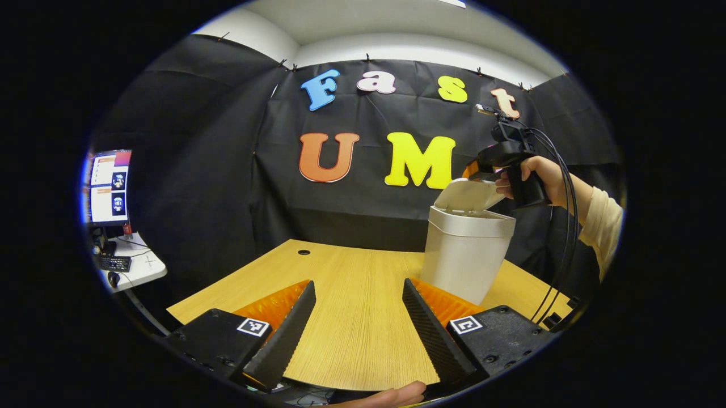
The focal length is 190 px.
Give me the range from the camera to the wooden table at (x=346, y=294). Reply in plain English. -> From where the picture was taken, the wooden table at (x=346, y=294) is about 45 centimetres away.
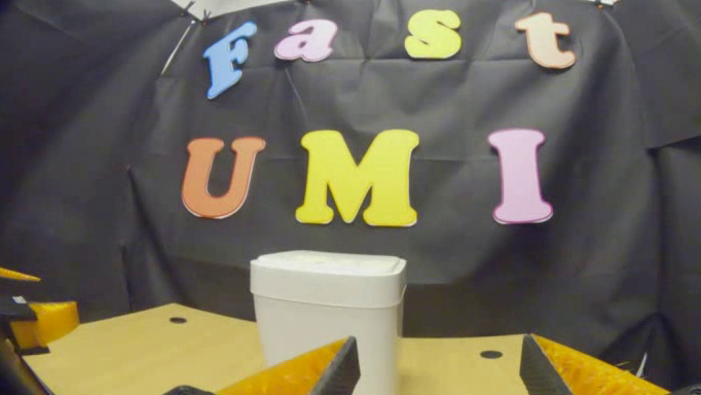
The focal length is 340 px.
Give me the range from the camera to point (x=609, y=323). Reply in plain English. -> From where the picture was taken, point (x=609, y=323) is about 65 centimetres away.
